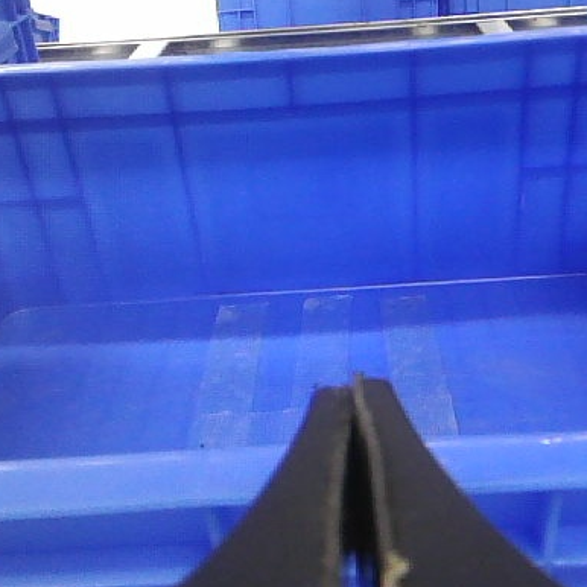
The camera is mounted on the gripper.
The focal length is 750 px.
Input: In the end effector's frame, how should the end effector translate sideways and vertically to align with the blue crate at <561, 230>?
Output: 13.5cm right, then 9.2cm down
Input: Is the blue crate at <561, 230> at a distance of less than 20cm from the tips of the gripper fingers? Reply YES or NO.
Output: NO
